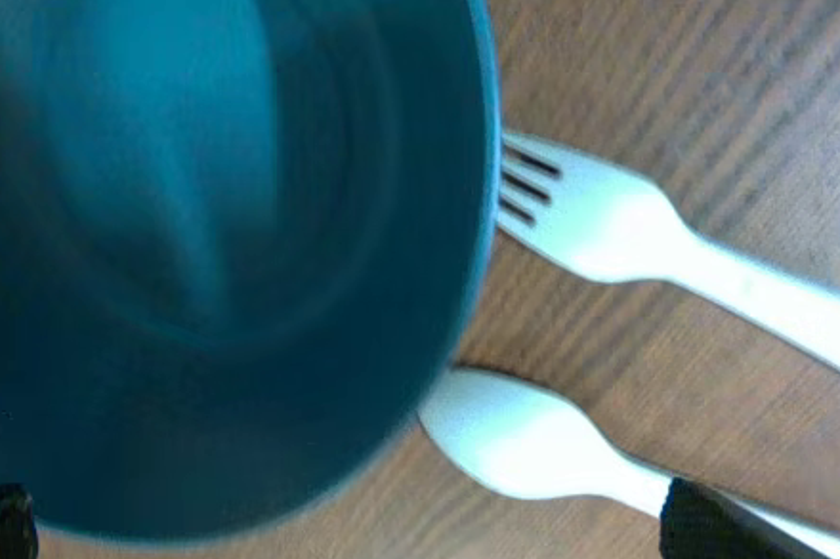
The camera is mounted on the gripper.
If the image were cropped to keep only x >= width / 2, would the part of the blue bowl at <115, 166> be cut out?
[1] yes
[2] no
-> 1
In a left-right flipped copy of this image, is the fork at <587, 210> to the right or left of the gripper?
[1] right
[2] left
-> 2
